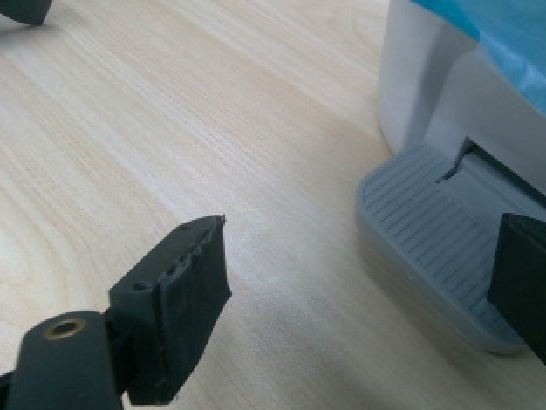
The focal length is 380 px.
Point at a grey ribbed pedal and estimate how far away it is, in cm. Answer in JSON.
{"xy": [433, 205], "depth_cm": 10.6}
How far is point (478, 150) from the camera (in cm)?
10.8
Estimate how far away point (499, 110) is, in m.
0.103
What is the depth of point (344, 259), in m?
0.132
